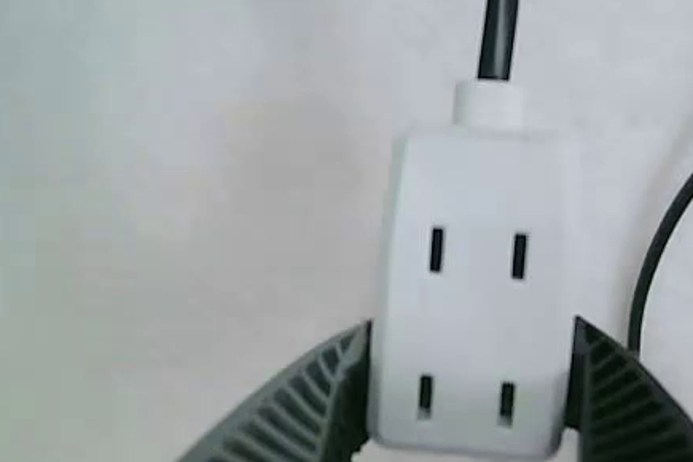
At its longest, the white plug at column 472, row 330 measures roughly 2 inches.
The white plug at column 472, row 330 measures 1 inch across.
